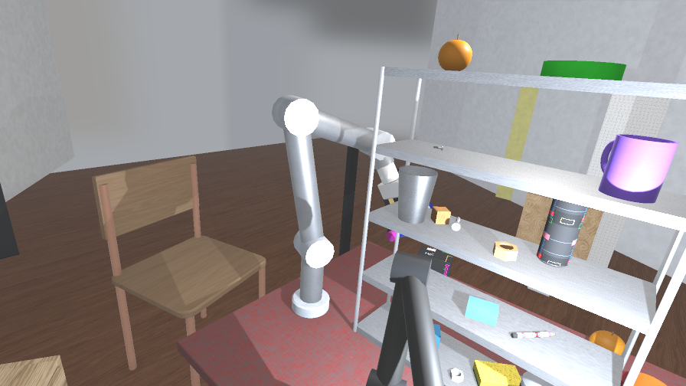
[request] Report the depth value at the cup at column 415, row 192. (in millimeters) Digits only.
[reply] 729
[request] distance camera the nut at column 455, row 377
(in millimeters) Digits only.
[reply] 755
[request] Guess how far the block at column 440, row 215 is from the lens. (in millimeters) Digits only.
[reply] 761
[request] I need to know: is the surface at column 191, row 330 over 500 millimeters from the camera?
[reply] Yep
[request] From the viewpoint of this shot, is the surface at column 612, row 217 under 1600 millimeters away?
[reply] Nope
